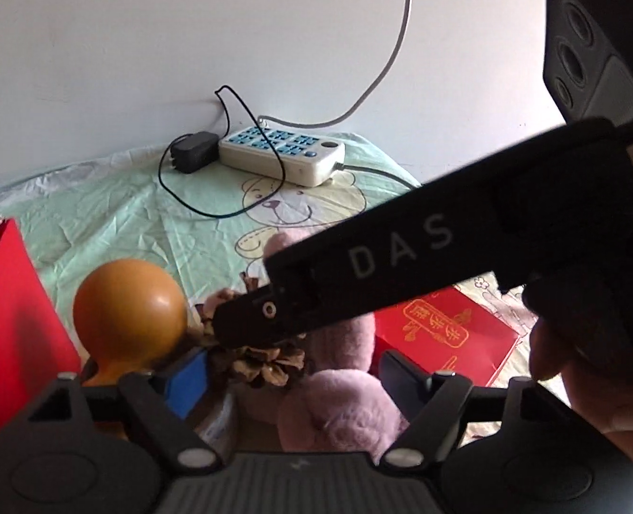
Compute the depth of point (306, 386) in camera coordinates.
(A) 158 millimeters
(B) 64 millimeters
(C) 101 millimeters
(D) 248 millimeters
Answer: (A)
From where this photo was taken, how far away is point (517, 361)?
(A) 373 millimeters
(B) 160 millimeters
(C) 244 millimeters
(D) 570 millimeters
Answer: (C)
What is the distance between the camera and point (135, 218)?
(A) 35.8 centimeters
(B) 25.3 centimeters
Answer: (A)
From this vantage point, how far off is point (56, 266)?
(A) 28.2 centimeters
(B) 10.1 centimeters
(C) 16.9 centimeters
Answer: (A)
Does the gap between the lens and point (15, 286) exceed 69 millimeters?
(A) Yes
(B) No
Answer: (A)
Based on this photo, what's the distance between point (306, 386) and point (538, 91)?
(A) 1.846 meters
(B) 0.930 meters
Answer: (B)
